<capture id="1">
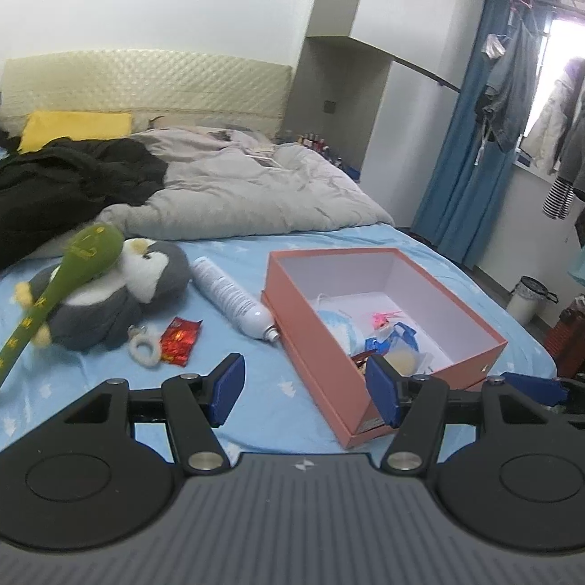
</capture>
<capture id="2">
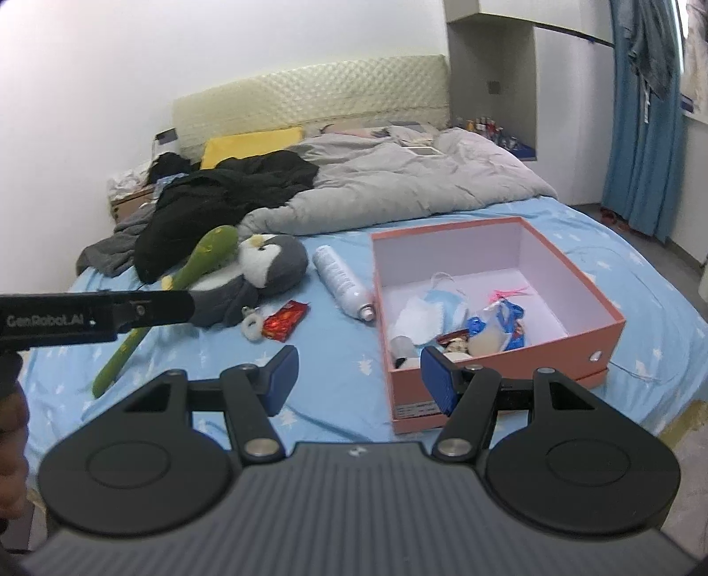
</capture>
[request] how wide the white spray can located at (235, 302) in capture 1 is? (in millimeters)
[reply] 61
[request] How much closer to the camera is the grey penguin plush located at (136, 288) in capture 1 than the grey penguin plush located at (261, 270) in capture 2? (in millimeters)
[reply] 111
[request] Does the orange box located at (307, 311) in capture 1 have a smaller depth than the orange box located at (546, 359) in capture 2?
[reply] No
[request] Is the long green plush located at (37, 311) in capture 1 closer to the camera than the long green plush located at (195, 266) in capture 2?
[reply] Yes
